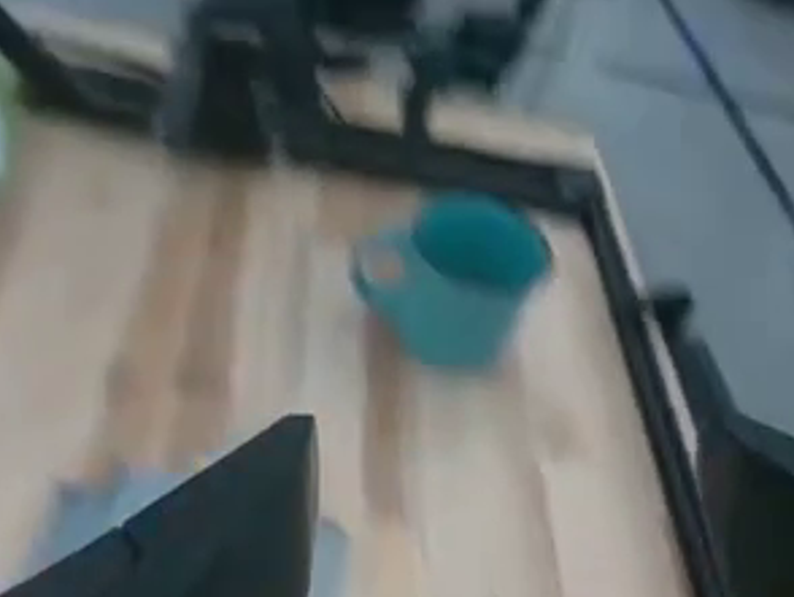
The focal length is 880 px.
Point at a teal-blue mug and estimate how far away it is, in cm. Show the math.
Position in the image: (425, 263)
Opposite edges: (403, 345), (487, 197)
Span in pixels = sqrt((487 - 403)**2 + (345 - 197)**2) = 170 px
Physical span ~ 13.3 cm
Distance = focal length * physical span / span in pixels = 880 * 13.3 / 170 = 68.8 cm
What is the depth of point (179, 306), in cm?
65.5
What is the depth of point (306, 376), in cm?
63.8
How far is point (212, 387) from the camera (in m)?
0.608
